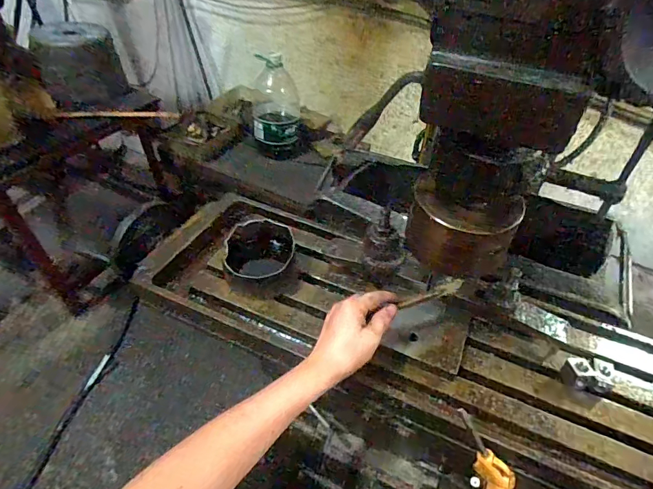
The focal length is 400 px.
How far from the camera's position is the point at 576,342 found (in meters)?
0.577

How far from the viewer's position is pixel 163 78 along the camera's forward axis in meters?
2.137

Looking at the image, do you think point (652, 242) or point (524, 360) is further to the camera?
point (652, 242)

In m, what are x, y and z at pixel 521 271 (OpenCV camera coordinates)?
(0.304, 0.043, 0.608)

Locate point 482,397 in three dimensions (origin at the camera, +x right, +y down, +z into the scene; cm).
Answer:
(19.4, 18.9, 48.7)

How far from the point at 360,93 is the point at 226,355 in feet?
4.687

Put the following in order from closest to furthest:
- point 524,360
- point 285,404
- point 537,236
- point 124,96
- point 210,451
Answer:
point 210,451 < point 285,404 < point 524,360 < point 537,236 < point 124,96

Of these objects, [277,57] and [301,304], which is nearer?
[301,304]

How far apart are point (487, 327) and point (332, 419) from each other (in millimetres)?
269

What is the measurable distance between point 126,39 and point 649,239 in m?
2.531

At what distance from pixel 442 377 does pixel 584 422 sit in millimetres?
177

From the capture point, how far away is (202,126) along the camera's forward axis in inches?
67.71

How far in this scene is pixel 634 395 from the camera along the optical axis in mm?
486

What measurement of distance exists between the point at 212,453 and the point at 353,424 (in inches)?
12.46

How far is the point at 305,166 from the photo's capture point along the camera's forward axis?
63.44 inches

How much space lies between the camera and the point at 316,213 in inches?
29.39

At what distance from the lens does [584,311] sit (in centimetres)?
58.5

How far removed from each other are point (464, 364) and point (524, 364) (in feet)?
0.281

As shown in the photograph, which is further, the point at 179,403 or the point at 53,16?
the point at 53,16

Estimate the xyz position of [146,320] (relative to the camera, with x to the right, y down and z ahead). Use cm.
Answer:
(-22.8, 9.7, 53.1)

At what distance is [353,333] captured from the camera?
1.397 ft

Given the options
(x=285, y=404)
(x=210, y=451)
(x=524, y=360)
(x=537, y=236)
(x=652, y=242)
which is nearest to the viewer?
(x=210, y=451)

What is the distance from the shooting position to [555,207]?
1.940 feet
